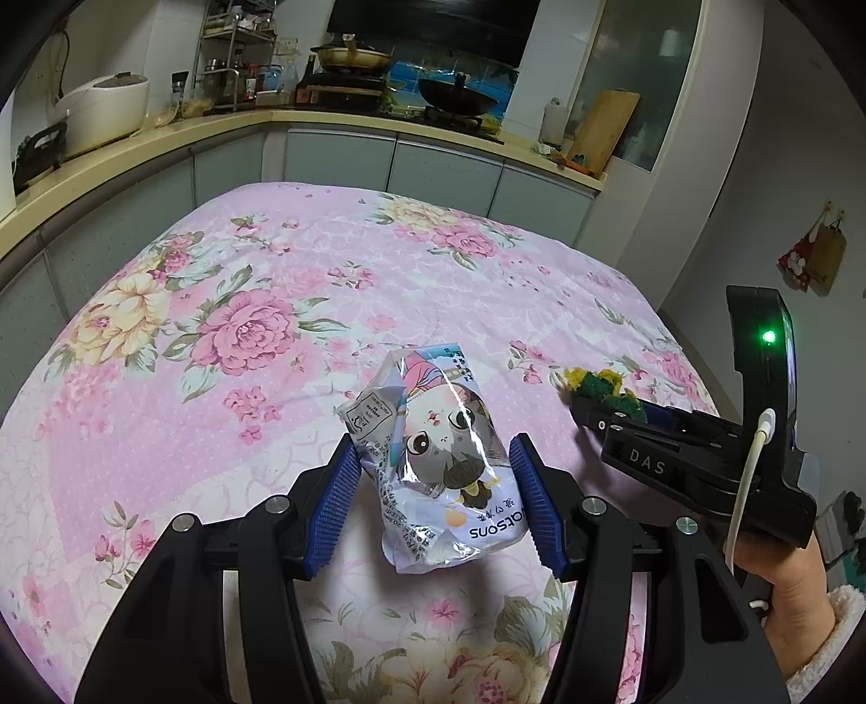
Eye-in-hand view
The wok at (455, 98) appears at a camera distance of 93 cm.
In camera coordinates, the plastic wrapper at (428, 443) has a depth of 10 cm.
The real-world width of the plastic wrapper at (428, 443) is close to 4 cm.
